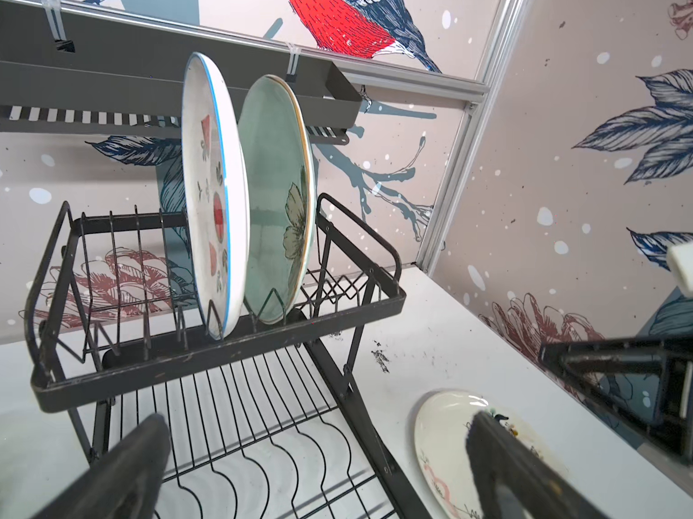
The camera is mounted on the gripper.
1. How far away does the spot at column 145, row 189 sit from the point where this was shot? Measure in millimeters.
Approximately 463 millimeters
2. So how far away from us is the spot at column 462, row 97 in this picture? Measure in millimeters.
Approximately 647 millimeters
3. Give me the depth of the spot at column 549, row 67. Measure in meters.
Approximately 0.592 meters
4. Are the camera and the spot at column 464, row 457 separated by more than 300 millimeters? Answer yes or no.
Yes
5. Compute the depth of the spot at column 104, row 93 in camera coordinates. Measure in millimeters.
Approximately 260 millimeters
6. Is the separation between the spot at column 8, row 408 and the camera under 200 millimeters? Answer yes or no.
No
